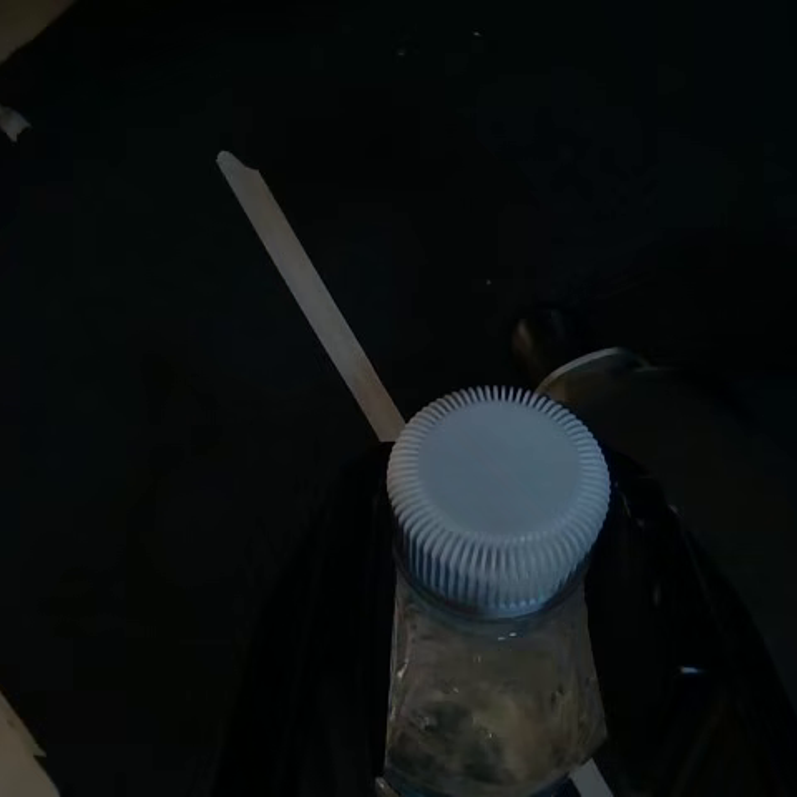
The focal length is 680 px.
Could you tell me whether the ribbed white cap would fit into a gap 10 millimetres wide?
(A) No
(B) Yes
(A) No
